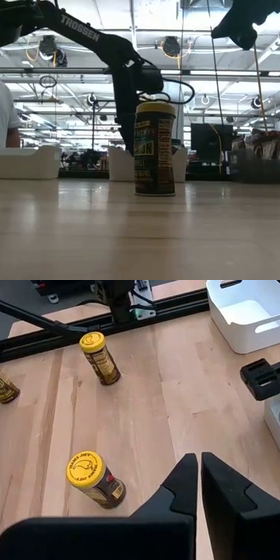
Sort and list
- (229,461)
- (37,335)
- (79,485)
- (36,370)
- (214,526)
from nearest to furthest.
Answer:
1. (214,526)
2. (79,485)
3. (229,461)
4. (36,370)
5. (37,335)

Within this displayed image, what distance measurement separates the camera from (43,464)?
49.1cm

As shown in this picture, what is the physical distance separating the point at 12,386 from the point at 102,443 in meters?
0.285

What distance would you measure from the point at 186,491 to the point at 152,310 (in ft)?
2.122

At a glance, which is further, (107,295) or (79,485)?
(107,295)

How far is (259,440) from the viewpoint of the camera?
398 millimetres

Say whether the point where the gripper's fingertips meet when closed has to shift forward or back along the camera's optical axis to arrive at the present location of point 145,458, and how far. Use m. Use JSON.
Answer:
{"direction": "forward", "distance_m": 0.332}

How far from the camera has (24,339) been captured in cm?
72.6

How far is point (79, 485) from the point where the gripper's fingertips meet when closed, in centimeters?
24.9

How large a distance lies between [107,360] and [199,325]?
0.843 ft

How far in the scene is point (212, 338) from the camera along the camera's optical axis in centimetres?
57.0

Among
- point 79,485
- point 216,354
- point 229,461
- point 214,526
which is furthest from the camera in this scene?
point 216,354

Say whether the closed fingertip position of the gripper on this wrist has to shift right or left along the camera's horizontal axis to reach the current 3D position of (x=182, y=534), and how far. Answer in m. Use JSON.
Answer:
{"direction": "left", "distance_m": 0.019}

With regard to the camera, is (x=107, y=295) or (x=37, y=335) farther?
(x=37, y=335)

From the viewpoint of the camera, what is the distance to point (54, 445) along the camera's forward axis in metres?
0.511

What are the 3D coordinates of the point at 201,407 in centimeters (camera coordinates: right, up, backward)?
(11.8, 2.4, -46.7)

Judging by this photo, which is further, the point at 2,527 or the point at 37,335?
the point at 37,335

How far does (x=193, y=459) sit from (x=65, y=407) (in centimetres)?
50.2

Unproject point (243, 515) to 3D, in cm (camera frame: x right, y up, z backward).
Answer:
(2.4, -2.2, -5.5)

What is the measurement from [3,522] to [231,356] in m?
0.526

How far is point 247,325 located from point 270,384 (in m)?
0.220

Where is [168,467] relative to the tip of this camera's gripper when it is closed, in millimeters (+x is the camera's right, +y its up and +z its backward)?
(24, -61, -311)

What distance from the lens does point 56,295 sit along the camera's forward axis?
257.2cm

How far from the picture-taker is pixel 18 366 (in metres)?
0.696

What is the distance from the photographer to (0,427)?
1.900 feet

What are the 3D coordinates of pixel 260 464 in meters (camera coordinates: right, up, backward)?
(0.190, -0.071, -0.376)

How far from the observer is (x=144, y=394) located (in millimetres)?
524
